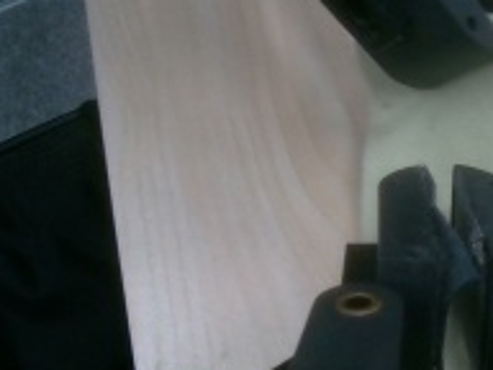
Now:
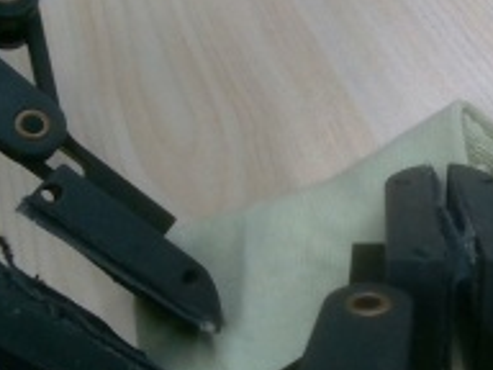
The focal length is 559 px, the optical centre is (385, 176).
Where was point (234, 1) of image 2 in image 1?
hidden
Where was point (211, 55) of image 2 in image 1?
hidden
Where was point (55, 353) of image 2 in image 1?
on the gripper
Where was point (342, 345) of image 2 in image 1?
on the gripper
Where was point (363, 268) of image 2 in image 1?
on the gripper
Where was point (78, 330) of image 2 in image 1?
on the gripper
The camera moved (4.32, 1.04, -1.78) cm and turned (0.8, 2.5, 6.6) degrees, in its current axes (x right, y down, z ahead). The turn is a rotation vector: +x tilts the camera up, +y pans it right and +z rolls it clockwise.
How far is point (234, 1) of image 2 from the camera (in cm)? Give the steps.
Same point in image 1: hidden, so can't triangulate
Estimated depth ≈ 18.1 cm
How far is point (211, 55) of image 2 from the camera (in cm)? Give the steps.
Same point in image 1: hidden, so can't triangulate
Estimated depth ≈ 17.3 cm
